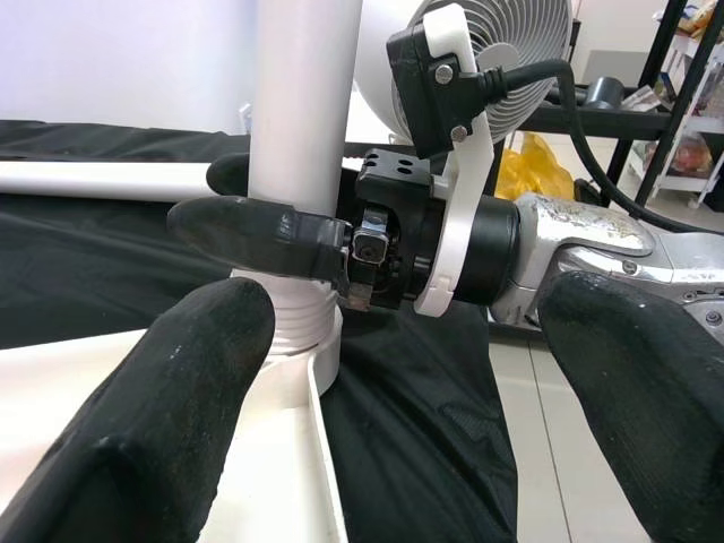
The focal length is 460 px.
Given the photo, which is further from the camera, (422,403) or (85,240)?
(85,240)

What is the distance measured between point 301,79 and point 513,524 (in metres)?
0.174

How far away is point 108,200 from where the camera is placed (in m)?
0.332

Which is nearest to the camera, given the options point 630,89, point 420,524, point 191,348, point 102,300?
point 191,348

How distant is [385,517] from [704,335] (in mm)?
134

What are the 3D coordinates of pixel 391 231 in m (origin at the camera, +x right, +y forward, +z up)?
(0.010, 0.173, 0.015)

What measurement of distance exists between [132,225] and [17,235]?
70mm

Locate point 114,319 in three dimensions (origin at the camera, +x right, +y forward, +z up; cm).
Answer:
(-13.6, 24.8, -2.6)

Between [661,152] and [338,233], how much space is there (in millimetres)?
1025

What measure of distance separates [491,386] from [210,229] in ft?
0.481

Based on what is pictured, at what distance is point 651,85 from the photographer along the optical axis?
1041 mm

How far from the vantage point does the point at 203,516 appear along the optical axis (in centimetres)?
7.1

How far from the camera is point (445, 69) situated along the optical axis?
13.8cm

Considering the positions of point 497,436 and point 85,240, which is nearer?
point 497,436

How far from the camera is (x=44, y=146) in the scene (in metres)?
0.427

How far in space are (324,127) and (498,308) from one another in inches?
4.01

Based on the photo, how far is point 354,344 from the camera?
240 millimetres

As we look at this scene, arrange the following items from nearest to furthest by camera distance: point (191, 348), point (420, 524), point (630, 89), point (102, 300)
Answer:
point (191, 348)
point (420, 524)
point (102, 300)
point (630, 89)

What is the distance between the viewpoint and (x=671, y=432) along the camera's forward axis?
65 millimetres

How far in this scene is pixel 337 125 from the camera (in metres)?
0.166

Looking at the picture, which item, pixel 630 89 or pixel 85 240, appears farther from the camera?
pixel 630 89

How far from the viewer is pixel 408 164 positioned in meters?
0.186

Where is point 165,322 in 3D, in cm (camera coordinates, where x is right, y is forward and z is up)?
(-3.2, 7.3, -0.8)
